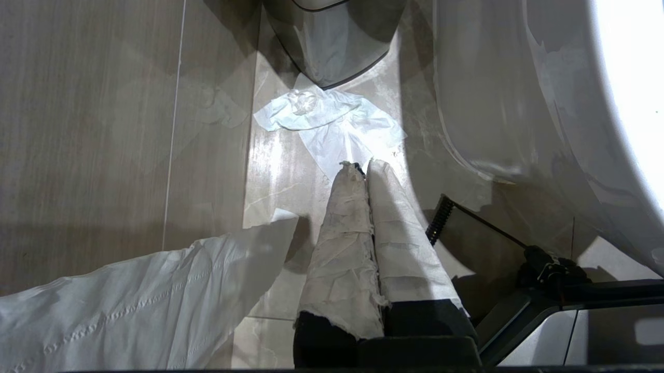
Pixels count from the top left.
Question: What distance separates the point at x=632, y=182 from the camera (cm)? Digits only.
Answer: 20.7

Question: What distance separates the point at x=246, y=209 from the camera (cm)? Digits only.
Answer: 61.8

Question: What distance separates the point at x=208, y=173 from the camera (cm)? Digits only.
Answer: 45.0

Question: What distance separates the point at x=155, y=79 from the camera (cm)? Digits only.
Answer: 31.2

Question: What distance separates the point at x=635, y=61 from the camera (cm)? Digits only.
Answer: 20.4

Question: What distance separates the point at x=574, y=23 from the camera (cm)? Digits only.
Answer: 22.0

